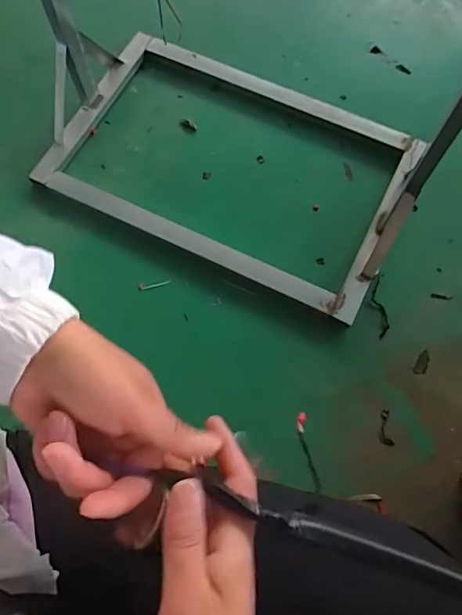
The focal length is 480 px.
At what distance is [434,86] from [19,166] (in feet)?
3.385

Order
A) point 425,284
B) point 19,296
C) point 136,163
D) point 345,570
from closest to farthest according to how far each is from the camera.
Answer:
point 19,296
point 345,570
point 425,284
point 136,163

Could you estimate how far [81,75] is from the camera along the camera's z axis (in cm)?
110.0

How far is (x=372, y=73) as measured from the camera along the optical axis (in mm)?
1182

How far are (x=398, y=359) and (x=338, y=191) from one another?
400 millimetres

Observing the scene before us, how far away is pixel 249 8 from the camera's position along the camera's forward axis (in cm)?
125.9

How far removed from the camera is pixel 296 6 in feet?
4.160

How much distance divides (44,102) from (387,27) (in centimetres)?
88.6

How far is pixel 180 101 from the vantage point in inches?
44.82

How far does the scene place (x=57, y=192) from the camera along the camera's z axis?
105.8cm

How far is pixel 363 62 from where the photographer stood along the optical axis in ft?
3.927

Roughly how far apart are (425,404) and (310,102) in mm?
733

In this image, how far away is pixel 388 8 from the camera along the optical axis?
123.6 cm

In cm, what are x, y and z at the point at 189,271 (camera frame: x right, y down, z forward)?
(-8.6, -7.7, 100.6)

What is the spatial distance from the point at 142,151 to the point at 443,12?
32.87 inches

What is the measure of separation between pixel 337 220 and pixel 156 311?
452mm

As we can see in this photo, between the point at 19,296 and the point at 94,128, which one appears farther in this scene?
the point at 94,128

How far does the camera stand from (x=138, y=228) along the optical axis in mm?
1032

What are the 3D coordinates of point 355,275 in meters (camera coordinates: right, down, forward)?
(0.256, -0.065, 0.986)

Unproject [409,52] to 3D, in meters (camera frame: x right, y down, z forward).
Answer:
(0.444, -0.632, 1.186)

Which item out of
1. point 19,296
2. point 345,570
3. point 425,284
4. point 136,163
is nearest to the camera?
point 19,296

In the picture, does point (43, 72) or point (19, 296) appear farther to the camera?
point (43, 72)

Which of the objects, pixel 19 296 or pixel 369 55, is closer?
pixel 19 296
